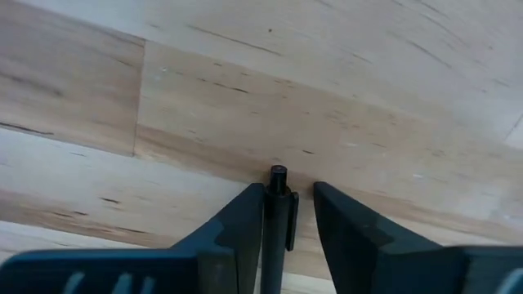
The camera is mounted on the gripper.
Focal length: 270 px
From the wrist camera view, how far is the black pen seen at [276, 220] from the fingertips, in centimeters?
1.6 cm
